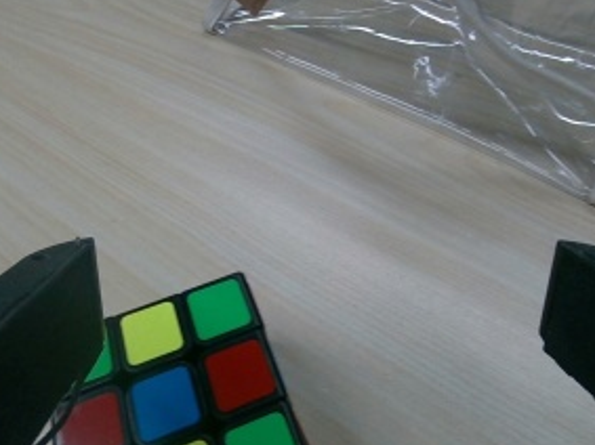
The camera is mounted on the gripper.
the surface at (62, 301) range from camera (cm)	7
range to the surface at (64, 17) (cm)	32
estimated depth of the surface at (183, 177) (cm)	22
